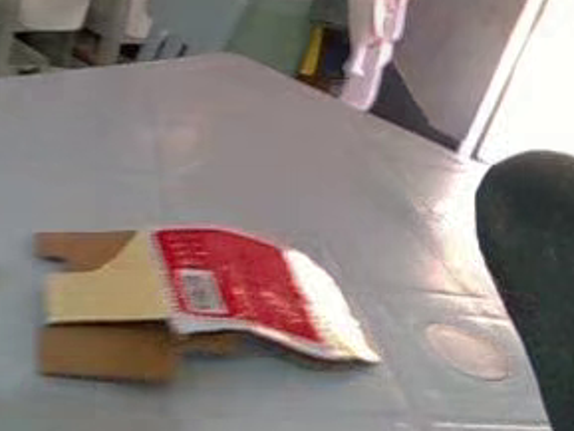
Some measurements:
[request] How far back from the lens is pixel (233, 66)?
[reply] 82.8cm
[request] How far does pixel (302, 215) lie from the point of view of this shot?
[reply] 53.9cm
[request] What's the distance from my viewpoint to pixel (60, 167)?
[reply] 47.6cm
[request] Need depth of pixel (350, 428) from the camera.
[reply] 35.5cm
[request] does the camera sit more than 30cm from pixel (203, 231)
(yes/no)
[reply] yes
